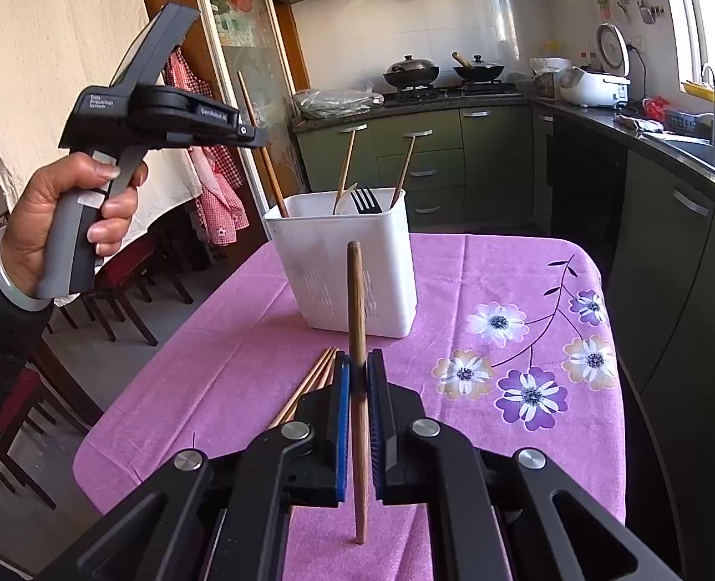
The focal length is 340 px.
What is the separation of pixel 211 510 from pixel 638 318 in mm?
1185

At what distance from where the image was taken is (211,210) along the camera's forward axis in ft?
4.096

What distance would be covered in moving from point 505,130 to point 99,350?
9.110 feet

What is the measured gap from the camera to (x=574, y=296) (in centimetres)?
37.2

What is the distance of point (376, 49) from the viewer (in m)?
1.793

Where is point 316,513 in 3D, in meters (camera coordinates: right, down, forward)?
(-0.033, 0.185, 0.239)

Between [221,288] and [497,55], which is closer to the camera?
[221,288]

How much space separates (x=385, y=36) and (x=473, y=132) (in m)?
0.914

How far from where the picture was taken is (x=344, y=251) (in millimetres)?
331

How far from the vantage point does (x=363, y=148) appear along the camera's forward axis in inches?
67.63

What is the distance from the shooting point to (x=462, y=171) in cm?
172.3

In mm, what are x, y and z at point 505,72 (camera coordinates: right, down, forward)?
(975, -1408, 1745)

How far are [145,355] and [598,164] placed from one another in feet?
7.539

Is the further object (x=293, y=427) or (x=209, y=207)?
(x=209, y=207)

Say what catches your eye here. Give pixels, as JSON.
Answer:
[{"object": "white caddy", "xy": [342, 271]}]

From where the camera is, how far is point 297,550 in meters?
0.212

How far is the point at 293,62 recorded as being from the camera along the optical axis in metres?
1.763

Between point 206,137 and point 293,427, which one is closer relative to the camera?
point 293,427
